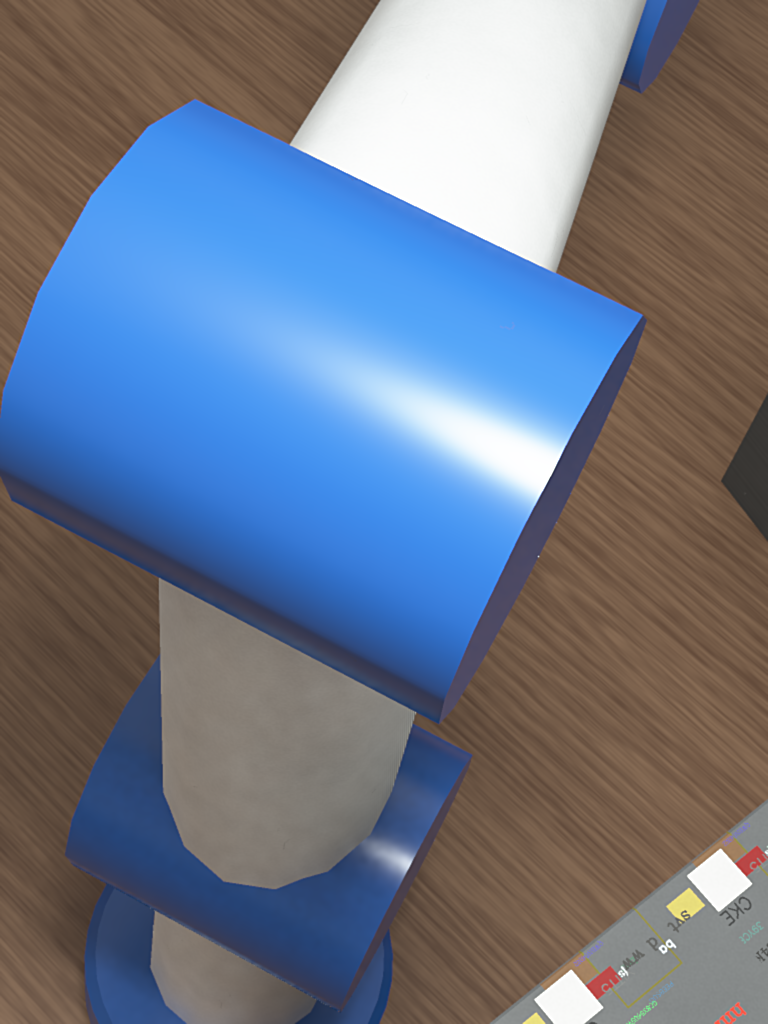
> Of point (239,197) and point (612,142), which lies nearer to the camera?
point (239,197)
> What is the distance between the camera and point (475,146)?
402mm
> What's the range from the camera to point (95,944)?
704mm
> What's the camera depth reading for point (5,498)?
838mm
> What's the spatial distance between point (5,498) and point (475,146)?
481mm
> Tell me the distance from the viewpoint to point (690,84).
1033mm
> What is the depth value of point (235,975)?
628mm
